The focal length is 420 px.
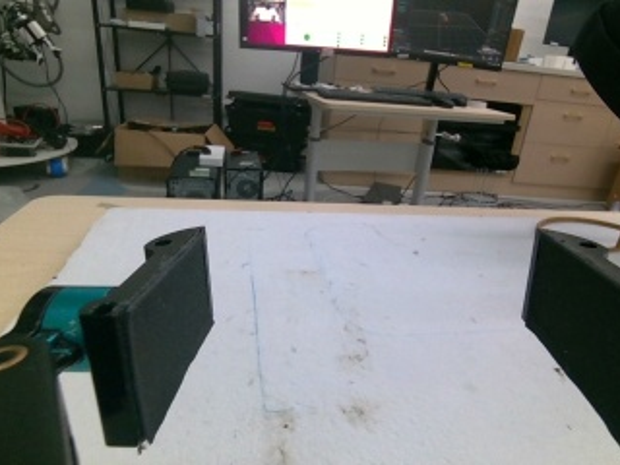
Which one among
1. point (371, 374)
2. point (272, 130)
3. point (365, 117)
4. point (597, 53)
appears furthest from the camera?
point (272, 130)

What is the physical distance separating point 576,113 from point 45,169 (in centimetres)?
325.9

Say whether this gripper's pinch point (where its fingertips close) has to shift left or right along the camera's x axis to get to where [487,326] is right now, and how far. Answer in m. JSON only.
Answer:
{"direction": "right", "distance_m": 0.102}

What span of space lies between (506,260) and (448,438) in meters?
0.224

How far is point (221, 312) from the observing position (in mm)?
265

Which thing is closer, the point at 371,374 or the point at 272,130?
the point at 371,374

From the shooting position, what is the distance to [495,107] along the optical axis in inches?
103.22

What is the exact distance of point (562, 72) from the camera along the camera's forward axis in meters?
2.546

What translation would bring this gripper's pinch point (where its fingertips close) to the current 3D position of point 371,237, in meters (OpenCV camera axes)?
(0.043, -0.003, 0.278)

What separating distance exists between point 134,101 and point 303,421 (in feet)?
10.333

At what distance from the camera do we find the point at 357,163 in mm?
1995

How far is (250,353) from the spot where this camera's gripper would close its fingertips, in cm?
14.0

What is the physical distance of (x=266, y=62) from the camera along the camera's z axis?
293.1 centimetres

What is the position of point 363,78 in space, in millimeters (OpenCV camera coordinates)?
(317, -914, 2481)

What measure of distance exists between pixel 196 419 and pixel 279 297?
108 mm

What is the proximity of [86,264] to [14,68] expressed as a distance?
9.838 feet

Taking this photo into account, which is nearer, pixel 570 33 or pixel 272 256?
pixel 272 256

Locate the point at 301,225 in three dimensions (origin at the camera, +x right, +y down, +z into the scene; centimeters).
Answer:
(-0.8, -0.6, 40.4)

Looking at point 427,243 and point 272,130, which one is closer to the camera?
point 427,243

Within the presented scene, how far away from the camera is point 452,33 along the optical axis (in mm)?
1793

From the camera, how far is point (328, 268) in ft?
1.077

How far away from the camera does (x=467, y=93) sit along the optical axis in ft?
8.398

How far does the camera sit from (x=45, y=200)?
454mm

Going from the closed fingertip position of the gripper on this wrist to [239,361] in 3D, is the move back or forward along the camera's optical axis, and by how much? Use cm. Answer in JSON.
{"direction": "forward", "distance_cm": 11.3}

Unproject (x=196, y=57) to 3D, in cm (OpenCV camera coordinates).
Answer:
(-78.4, -121.6, 294.2)

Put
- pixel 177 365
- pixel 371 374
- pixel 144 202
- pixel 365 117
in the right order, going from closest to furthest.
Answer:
pixel 177 365
pixel 371 374
pixel 144 202
pixel 365 117

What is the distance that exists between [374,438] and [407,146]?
6.503ft
